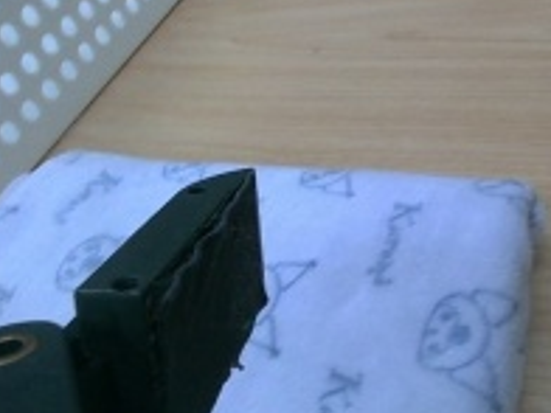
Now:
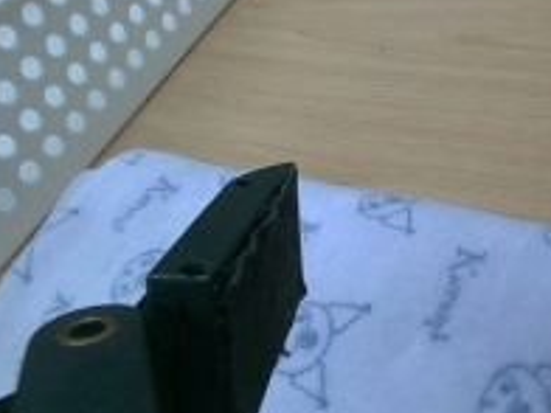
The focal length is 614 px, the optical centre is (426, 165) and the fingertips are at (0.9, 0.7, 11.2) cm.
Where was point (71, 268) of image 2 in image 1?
[12, 260]
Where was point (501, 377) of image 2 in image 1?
[442, 307]
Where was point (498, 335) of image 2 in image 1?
[437, 272]
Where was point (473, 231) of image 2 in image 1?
[409, 188]
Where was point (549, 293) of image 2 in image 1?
[481, 230]
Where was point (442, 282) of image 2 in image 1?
[382, 233]
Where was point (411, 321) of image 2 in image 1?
[356, 271]
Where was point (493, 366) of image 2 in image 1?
[433, 299]
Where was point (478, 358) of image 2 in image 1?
[419, 294]
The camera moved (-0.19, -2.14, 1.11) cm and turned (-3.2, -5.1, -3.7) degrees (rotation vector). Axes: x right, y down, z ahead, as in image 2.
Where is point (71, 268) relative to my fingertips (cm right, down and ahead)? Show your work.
Match in image 1: (12, 260)
Lens distortion: small
Corrected for the turn = (12, 260) rotated by (3.2, 5.1, 3.7) degrees = (85, 197)
Disparity in y = 197 − 268 = -71 px
Pixels from centre = 197 − 165 = 32 px
Depth = (focal length × move down − pixels from centre × move ahead) / disparity = (614 × (-2.14) − 32 × 1.11) / (-71) = (-1313.96 − 35.52) / (-71) = -1349.48 / (-71) = 19.0 cm
Right of the camera = (x − centre x) × depth / focal length = (71 − 426) × 19.0 / 614 = -11.0 cm
Down from the camera = (y − centre y) × depth / focal length = (268 − 165) × 19.0 / 614 = 3.2 cm
From the fingertips = (right, down, depth) − fingertips = (-11.0, 3.2, 19.0) − (0.9, 0.7, 11.2) = (-11.9, 2.5, 7.8) cm
Would closing now pinch that exact spot? no
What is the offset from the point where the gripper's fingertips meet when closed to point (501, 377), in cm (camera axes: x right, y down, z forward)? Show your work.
Match in image 1: (442, 307)
Lens distortion: small
Corrected for the turn = (442, 307) rotated by (3.2, 5.1, 3.7) degrees = (488, 274)
Disparity in y = 274 − 377 = -103 px
Pixels from centre = 274 − 165 = 109 px
Depth = (focal length × move down − pixels from centre × move ahead) / disparity = (614 × (-2.14) − 109 × 1.11) / (-103) = (-1313.96 − 120.99) / (-103) = -1434.95 / (-103) = 13.9 cm
Right of the camera = (x − centre x) × depth / focal length = (501 − 426) × 13.9 / 614 = 1.7 cm
Down from the camera = (y − centre y) × depth / focal length = (377 − 165) × 13.9 / 614 = 4.8 cm
From the fingertips = (right, down, depth) − fingertips = (1.7, 4.8, 13.9) − (0.9, 0.7, 11.2) = (0.8, 4.1, 2.7) cm
Would closing now pinch that exact spot? no
